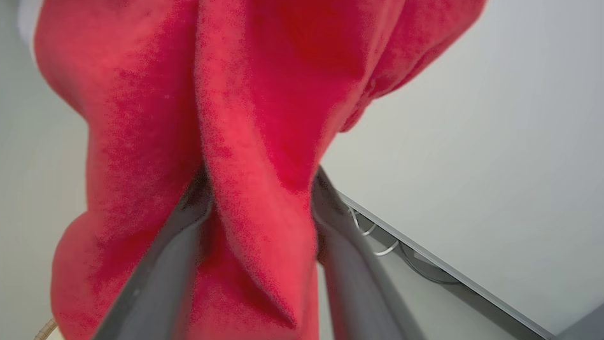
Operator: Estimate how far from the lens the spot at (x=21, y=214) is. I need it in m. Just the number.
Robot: 0.581
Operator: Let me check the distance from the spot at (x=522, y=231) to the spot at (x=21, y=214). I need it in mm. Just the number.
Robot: 979
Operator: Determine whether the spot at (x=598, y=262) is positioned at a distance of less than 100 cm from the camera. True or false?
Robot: true
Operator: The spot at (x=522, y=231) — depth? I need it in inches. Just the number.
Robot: 23.7
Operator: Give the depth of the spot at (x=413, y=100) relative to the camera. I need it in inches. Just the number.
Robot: 24.4
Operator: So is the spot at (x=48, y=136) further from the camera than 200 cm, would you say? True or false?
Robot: false
